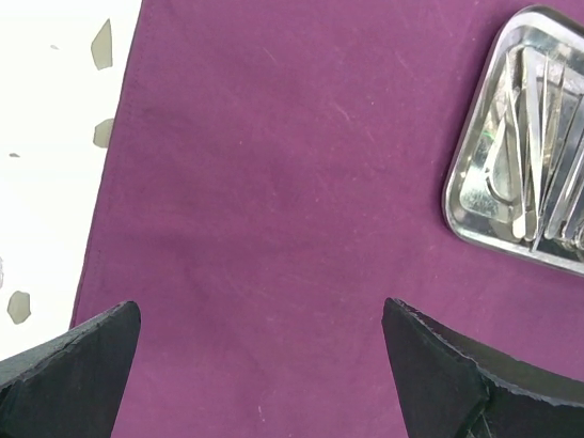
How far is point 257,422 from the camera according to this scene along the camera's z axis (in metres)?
0.29

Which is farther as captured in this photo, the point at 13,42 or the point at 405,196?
the point at 405,196

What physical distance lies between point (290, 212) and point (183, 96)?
0.09 metres

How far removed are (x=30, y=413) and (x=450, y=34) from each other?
30.0 cm

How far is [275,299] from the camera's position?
275mm

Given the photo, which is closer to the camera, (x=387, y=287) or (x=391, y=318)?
(x=391, y=318)

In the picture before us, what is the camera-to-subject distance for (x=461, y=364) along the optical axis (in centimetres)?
8.7

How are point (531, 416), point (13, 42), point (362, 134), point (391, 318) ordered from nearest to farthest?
point (531, 416)
point (391, 318)
point (13, 42)
point (362, 134)

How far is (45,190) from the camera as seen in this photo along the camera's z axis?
22.3cm

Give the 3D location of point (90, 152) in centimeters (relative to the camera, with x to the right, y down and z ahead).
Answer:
(-11.1, -3.7, 22.7)

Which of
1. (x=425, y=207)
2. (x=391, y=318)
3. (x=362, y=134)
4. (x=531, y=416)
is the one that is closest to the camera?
(x=531, y=416)

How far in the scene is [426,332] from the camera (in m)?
0.11

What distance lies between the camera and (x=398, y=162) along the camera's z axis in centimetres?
28.4

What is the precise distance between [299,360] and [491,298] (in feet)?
0.54

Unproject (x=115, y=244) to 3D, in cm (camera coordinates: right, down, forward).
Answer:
(-10.2, 1.5, 23.9)

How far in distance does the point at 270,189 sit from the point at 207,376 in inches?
5.11

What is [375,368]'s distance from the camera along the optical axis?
1.012 ft

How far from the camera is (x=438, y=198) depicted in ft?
0.98

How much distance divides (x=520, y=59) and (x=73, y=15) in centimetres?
28.5

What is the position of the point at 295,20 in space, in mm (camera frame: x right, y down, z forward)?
(2, -116, 248)

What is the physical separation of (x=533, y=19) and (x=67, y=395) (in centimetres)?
34.5

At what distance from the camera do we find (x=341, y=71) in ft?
0.86
